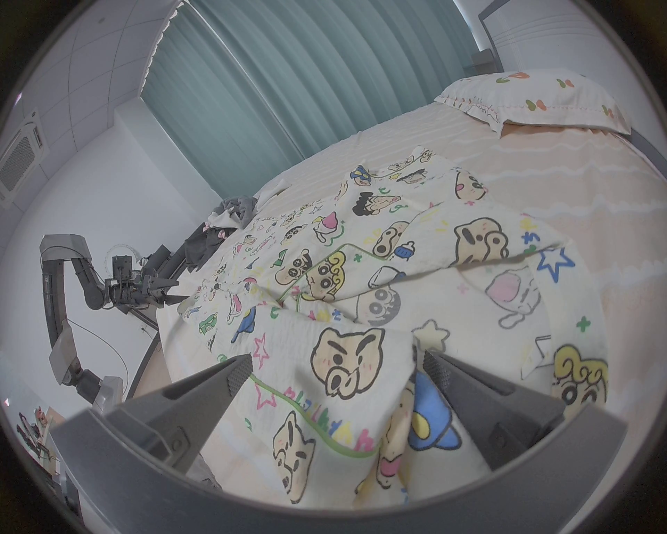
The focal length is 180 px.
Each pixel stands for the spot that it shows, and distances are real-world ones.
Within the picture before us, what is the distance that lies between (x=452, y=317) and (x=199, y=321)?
0.37m

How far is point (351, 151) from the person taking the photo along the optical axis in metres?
0.60

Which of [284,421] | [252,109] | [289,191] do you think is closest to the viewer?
[284,421]

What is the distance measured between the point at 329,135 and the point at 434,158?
145.4cm

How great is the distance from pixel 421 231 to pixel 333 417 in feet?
0.48

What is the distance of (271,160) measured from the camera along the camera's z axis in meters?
1.62

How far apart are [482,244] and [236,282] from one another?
35.4 cm

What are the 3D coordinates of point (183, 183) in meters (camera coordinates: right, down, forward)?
(-2.083, -1.174, 1.895)

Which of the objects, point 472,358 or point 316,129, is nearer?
point 472,358

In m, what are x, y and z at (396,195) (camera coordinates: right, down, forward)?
(0.079, -0.090, 0.210)

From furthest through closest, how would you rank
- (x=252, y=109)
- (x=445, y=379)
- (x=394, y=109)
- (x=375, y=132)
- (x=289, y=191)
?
(x=252, y=109) > (x=394, y=109) > (x=375, y=132) > (x=289, y=191) > (x=445, y=379)

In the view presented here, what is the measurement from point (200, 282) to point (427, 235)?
2.043 feet

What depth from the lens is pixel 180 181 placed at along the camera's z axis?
1.86 metres

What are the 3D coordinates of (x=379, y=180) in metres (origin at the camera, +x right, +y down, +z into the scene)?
(0.077, -0.143, 0.275)

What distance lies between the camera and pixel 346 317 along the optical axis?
0.455 feet

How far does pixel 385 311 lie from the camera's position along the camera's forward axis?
128mm

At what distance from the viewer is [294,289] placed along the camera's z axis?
0.18 m

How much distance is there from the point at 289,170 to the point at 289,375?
4.757ft

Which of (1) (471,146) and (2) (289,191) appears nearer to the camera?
(1) (471,146)

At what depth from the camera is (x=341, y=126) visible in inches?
48.01

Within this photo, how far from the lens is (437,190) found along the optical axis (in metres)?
0.16

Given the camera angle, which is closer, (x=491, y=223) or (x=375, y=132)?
(x=491, y=223)

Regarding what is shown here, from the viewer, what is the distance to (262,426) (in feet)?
0.35
